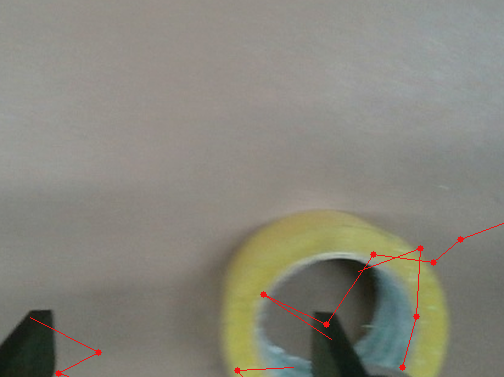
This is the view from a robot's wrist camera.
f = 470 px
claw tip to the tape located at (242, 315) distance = 6.9 cm.
